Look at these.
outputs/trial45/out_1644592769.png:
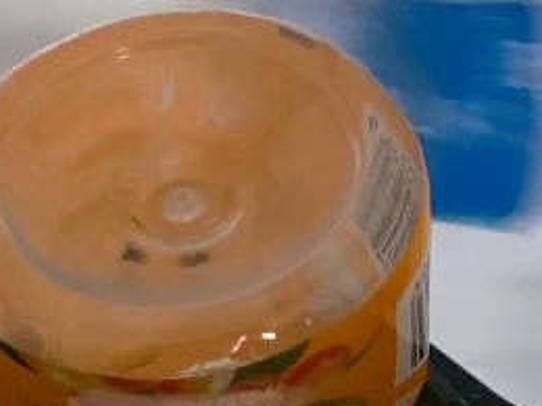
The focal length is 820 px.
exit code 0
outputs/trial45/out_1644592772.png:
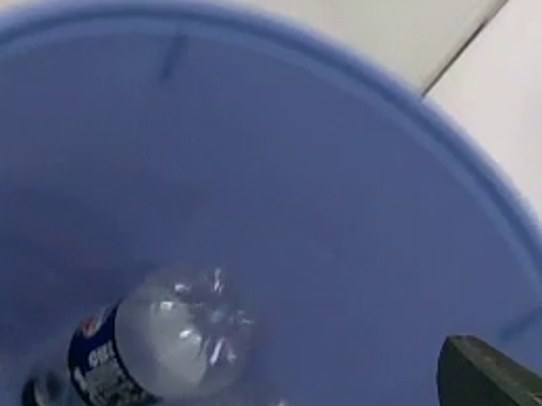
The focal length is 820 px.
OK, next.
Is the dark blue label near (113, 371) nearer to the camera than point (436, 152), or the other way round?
point (436, 152)

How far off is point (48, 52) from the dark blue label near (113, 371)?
about 180 mm

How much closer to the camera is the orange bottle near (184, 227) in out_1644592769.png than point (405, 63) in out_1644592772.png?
604 mm

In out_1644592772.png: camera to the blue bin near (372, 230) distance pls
about 340 mm

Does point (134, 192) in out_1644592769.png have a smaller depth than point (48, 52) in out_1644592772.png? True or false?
true

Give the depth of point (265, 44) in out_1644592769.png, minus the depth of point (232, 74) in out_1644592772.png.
-202 mm

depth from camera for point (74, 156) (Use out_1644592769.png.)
about 102 mm

